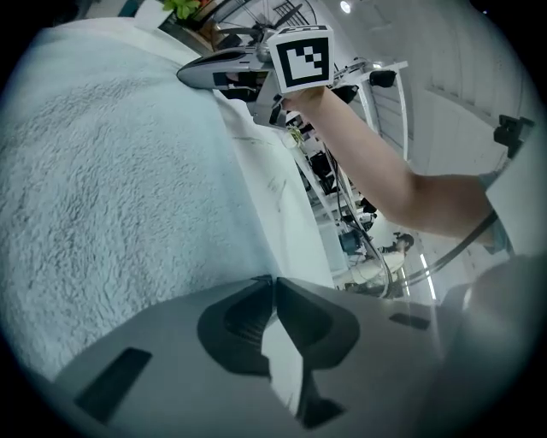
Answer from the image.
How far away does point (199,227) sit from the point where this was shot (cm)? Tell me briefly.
The distance from the camera to point (199,227) is 8.8 centimeters.
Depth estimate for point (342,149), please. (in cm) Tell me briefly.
From the lens, point (342,149) is about 17.8 centimeters away.
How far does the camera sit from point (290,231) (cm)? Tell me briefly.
From where the picture was taken, point (290,231) is about 21.7 centimeters away.
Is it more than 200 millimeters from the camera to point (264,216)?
no
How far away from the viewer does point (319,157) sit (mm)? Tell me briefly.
Relative to the camera, point (319,157) sits at a depth of 2424 millimeters.
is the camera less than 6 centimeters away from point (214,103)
no
